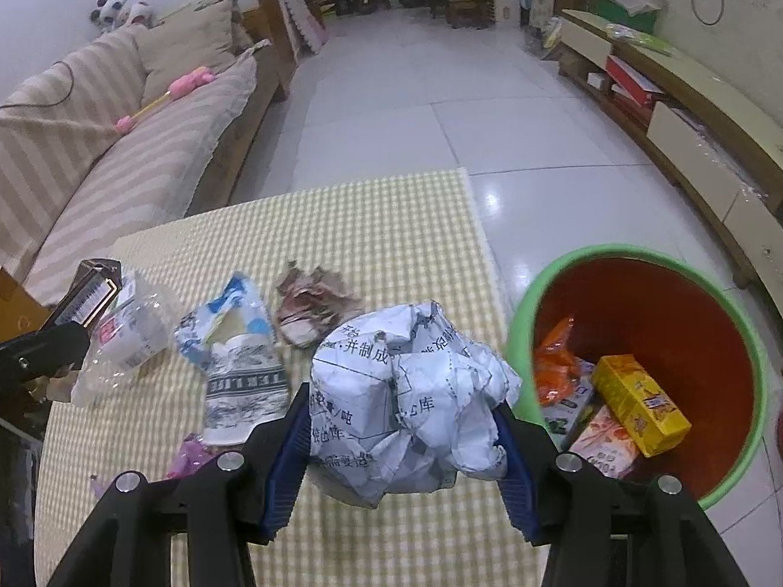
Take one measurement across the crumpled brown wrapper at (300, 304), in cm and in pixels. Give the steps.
Physical size ≈ 6.3 cm
Opposite edges: (277, 321), (340, 277)
Size in the image = √((340 − 277)² + (321 − 277)²) = 77 px
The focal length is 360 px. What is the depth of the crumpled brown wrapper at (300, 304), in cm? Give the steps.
Distance from the camera = focal length × physical size ÷ size in the image = 360 × 6.3 ÷ 77 = 29.5 cm
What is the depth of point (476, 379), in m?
0.098
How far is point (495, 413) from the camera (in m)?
0.098
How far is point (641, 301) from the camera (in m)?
0.318
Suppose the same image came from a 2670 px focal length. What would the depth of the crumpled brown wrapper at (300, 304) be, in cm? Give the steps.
Distance from the camera = focal length × physical size ÷ size in the image = 2670 × 6.3 ÷ 77 = 218.5 cm
